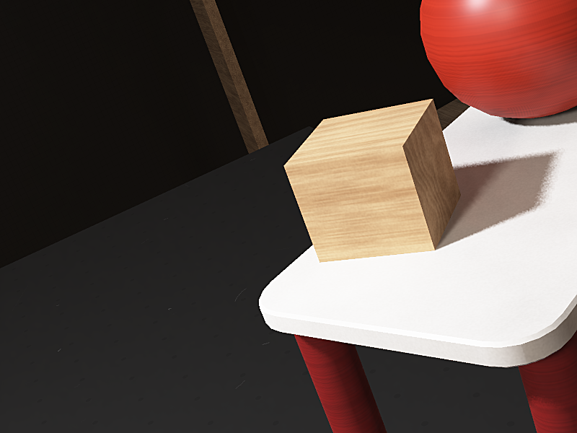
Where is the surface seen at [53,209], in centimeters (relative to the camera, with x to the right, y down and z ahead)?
(-77.3, -2.2, 294.4)

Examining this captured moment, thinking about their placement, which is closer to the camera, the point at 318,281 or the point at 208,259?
the point at 318,281

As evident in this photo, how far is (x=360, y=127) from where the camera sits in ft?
0.953

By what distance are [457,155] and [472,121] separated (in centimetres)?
3.2

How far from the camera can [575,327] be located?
0.228 meters

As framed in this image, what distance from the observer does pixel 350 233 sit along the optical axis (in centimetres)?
28.5

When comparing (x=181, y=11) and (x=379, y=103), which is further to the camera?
(x=379, y=103)

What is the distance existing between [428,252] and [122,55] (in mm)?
2806

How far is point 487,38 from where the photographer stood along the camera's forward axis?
307mm

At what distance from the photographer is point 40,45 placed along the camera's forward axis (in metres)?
2.827

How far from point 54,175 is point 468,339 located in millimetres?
2821

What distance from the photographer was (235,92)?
9.208 ft

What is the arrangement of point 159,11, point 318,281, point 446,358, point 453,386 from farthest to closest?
point 159,11, point 453,386, point 318,281, point 446,358

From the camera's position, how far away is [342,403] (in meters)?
0.301

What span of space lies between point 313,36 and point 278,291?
3.101m

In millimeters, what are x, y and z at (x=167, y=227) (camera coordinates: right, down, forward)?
(-142, 13, 1055)

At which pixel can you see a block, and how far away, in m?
(375, 182), 0.273 m

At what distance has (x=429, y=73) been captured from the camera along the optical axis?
3607 millimetres
